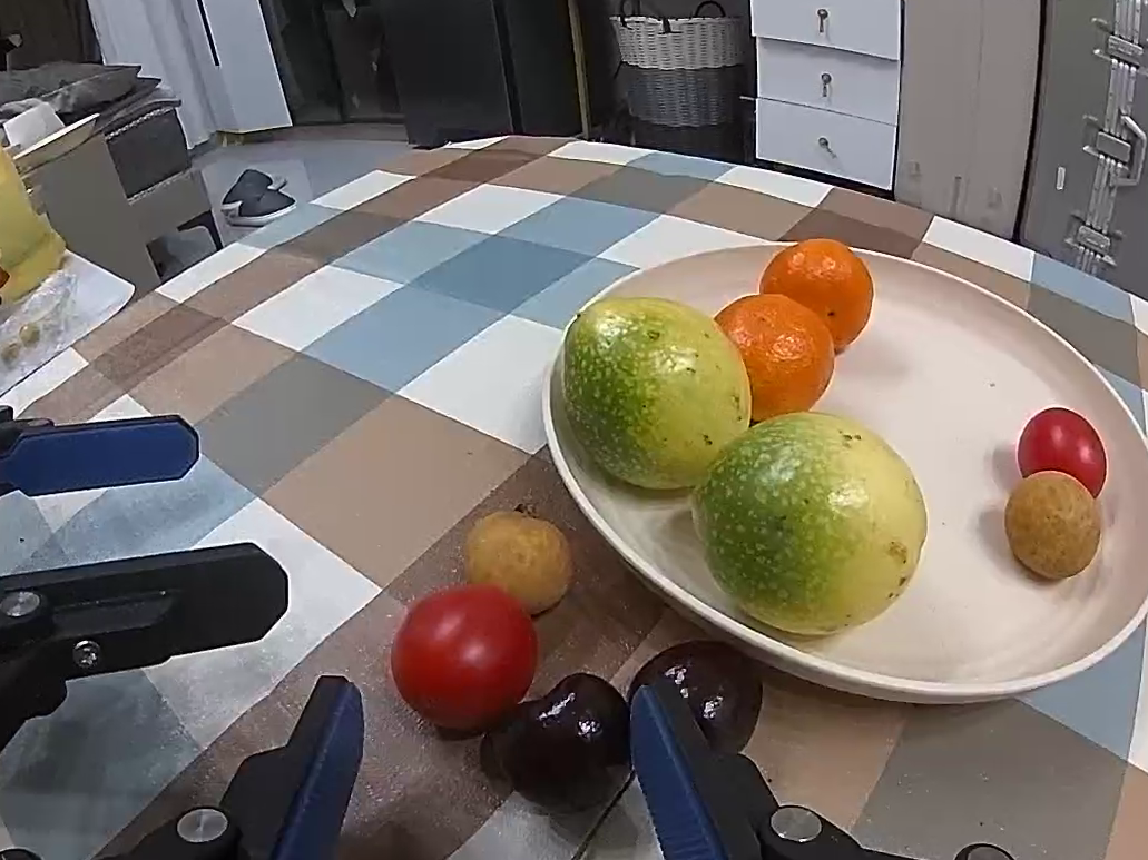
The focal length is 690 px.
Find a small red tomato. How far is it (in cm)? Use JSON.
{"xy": [463, 650], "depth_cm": 13.3}
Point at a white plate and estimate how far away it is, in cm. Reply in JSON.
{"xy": [947, 368], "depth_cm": 20.5}
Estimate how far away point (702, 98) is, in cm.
137.1
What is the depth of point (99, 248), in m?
1.048
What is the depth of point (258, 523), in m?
0.208
